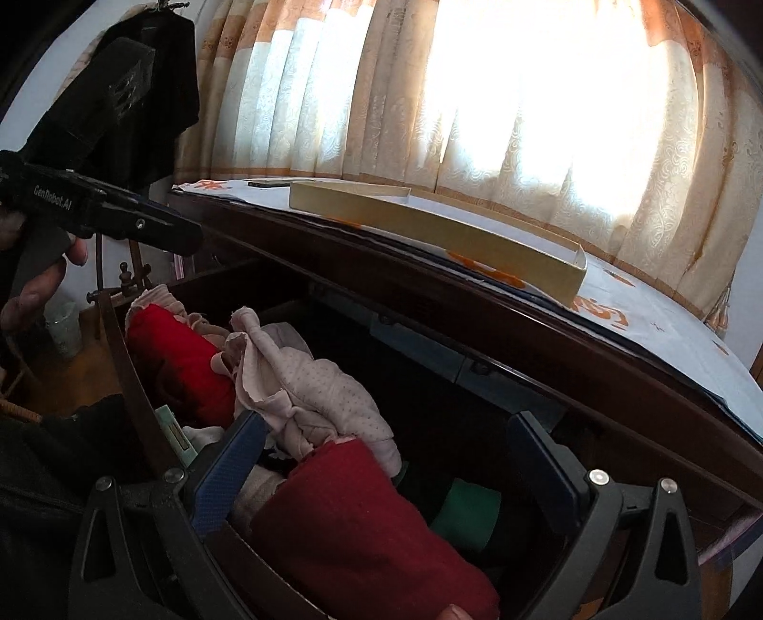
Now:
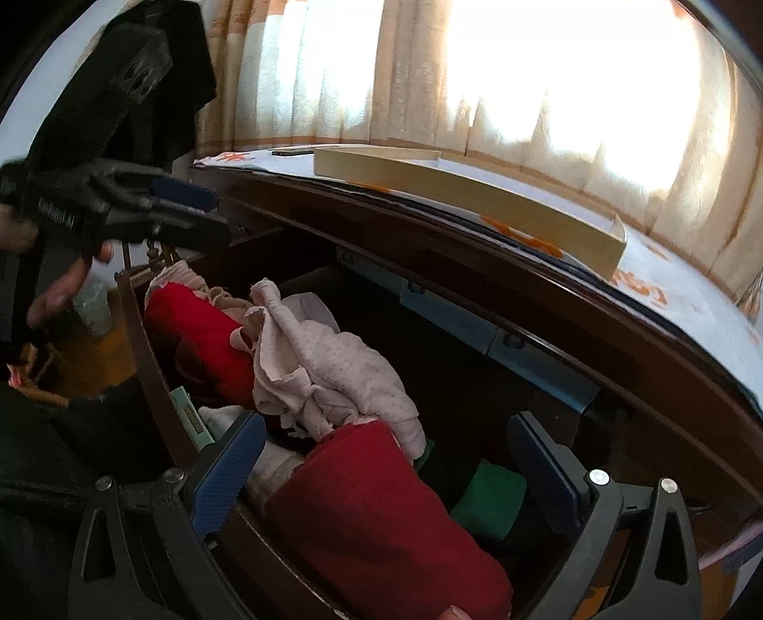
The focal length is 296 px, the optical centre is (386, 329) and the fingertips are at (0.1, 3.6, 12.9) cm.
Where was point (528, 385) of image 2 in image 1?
[495, 409]
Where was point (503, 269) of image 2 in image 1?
[468, 300]
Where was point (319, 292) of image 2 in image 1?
[293, 322]
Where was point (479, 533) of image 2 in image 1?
[459, 545]
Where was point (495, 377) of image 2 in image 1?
[463, 402]
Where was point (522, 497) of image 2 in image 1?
[497, 512]
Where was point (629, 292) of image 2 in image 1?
[590, 316]
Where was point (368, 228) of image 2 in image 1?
[340, 261]
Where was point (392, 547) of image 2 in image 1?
[379, 555]
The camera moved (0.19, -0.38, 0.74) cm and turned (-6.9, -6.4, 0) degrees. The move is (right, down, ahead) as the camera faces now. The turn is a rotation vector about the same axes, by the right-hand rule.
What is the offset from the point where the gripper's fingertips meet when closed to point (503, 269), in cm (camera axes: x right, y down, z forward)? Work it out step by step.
Match in image 1: (468, 300)
Lens distortion: small
Corrected for the turn = (468, 300) rotated by (6.9, 6.4, 0) degrees = (507, 261)
Disparity in y = 261 - 269 = -8 px, too small to triangulate
Estimated depth ≈ 15.7 cm
Right of the camera ≈ 6.7 cm
Down from the camera ≈ -3.4 cm
From the fingertips = (right, down, depth) - fingertips = (6.7, -3.4, 15.7) - (0.1, 3.6, 12.9) = (6.6, -7.0, 2.8) cm
If I closed now, would that point be between the fingertips? no
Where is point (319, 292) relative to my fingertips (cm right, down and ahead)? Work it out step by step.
Match in image 1: (293, 322)
Lens distortion: small
Corrected for the turn = (293, 322) rotated by (6.9, 6.4, 0) degrees = (328, 287)
Disparity in x = 328 - 319 = 9 px, too small to triangulate
Estimated depth ≈ 35.0 cm
Right of the camera = (x - centre x) * depth / focal length = (319 - 386) * 35.0 / 296 = -7.9 cm
Down from the camera = (y - centre y) * depth / focal length = (292 - 329) * 35.0 / 296 = -4.4 cm
From the fingertips = (right, down, depth) - fingertips = (-7.9, -4.4, 35.0) - (0.1, 3.6, 12.9) = (-8.0, -8.0, 22.1) cm
If I closed now, would that point be between the fingertips? no
